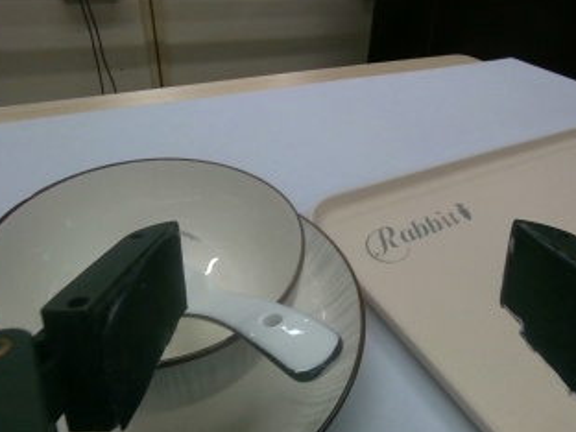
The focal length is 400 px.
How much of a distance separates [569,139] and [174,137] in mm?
405

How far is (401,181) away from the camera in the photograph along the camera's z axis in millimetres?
316

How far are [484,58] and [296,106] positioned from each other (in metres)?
1.110

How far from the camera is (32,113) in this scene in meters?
0.436

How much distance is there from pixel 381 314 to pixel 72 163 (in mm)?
264

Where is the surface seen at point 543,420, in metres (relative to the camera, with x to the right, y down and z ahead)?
(0.116, 0.093, 0.176)

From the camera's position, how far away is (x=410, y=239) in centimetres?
27.0

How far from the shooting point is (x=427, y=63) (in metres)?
0.688

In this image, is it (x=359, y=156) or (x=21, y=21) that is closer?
(x=359, y=156)

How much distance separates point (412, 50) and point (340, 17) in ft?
1.327

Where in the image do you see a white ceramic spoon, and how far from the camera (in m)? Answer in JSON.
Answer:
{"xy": [281, 336], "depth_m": 0.111}

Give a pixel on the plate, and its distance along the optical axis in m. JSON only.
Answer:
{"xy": [333, 300], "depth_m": 0.196}

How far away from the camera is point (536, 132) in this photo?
0.433m

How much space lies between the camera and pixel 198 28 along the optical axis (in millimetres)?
1412

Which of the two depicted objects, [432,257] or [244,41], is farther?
[244,41]

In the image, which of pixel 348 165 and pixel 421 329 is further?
pixel 348 165

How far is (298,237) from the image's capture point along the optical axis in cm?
16.1

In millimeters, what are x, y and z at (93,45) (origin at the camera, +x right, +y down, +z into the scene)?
(-590, -518, 1234)

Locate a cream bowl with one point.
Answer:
[144,216]

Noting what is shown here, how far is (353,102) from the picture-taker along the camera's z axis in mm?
462
